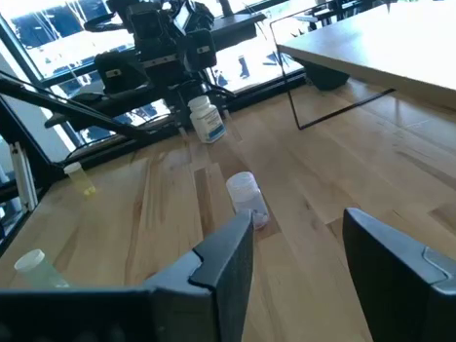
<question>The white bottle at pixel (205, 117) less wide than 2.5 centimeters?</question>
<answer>nope</answer>
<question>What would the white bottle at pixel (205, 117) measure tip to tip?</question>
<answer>8.8 centimeters</answer>
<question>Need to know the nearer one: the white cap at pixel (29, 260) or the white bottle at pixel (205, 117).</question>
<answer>the white cap</answer>
